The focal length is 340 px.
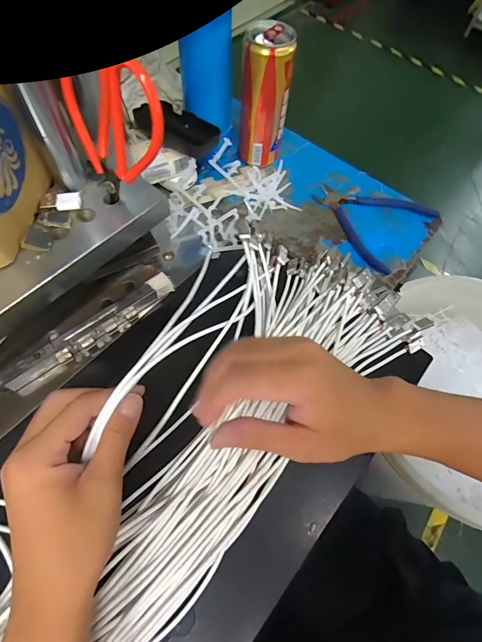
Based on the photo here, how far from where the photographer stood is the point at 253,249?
1.193 ft

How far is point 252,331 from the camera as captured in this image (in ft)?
1.125

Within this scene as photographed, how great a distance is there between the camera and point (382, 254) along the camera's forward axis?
0.424 metres

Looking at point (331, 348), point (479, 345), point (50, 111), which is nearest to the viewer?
point (50, 111)

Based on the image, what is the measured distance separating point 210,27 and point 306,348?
355mm

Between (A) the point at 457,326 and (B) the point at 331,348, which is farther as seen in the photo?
(A) the point at 457,326

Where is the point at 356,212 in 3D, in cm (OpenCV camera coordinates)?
(15.0, -14.1, 44.7)

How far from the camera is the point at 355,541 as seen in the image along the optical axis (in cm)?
44.3

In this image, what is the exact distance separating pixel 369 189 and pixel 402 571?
1.597 feet

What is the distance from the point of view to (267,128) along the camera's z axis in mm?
425

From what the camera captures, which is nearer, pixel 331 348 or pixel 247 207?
pixel 331 348

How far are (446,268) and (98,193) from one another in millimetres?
1606

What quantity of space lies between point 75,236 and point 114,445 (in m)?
0.159

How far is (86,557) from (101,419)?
7.7 cm

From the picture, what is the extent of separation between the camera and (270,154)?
0.465 metres

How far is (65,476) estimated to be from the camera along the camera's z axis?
0.204 meters

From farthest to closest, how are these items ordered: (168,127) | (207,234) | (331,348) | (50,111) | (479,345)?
(479,345)
(168,127)
(207,234)
(331,348)
(50,111)

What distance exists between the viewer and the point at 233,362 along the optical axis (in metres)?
0.220

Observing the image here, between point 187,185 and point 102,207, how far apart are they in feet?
0.606

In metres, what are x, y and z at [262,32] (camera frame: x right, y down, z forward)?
(0.023, -0.308, 0.367)

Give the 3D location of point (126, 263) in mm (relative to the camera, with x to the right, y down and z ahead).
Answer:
(-123, -62, 373)

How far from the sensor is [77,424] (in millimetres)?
224

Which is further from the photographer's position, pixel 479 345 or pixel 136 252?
pixel 479 345
